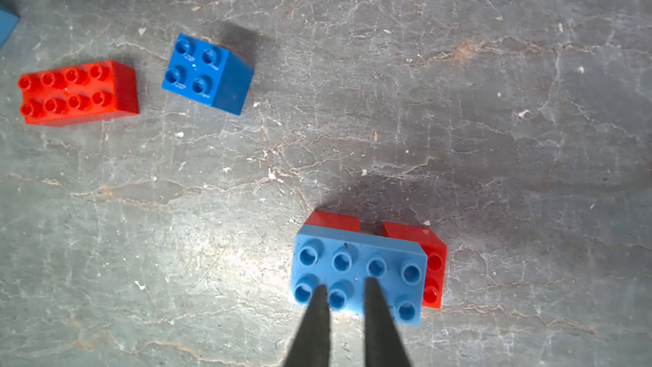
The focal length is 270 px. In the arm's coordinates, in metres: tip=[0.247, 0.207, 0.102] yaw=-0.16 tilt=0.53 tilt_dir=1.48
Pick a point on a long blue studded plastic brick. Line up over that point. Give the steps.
Long blue studded plastic brick: pixel (338, 257)
Where the gripper would land: (349, 270)
Offset right in the picture ≈ -0.005 m
Offset up in the picture ≈ 0.006 m
Picture right, in the arm's axes = (cos(yaw), sin(yaw)) = (cos(-0.16), sin(-0.16)) = (0.987, -0.159)
Picture up, in the arm's axes = (-sin(yaw), cos(yaw)) = (0.159, 0.987)
Move = offset right × picture right + offset up × picture up = -0.005 × (0.987, -0.159) + 0.006 × (0.159, 0.987) = (-0.004, 0.007) m
Target = tip + move = (0.247, 0.207) + (-0.004, 0.007) = (0.243, 0.214) m
Length of the move = √((-0.004)² + 0.007²) = 0.008 m
Lined up before the move (within 0.02 m)? 0.008 < 0.02, so yes
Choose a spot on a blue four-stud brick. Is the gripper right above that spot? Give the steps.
Blue four-stud brick: pixel (208, 74)
Where the gripper would land: (349, 270)
Offset right in the picture ≈ -0.082 m
Offset up in the picture ≈ 0.095 m
Picture right, in the arm's axes = (cos(yaw), sin(yaw)) = (cos(-0.16), sin(-0.16)) = (0.987, -0.159)
Picture up, in the arm's axes = (-sin(yaw), cos(yaw)) = (0.159, 0.987)
Move = offset right × picture right + offset up × picture up = -0.082 × (0.987, -0.159) + 0.095 × (0.159, 0.987) = (-0.066, 0.107) m
Target = tip + move = (0.247, 0.207) + (-0.066, 0.107) = (0.181, 0.314) m
Length of the move = √((-0.066)² + 0.107²) = 0.126 m
Lined up (within 0.02 m)? 0.126 ≥ 0.02, so no
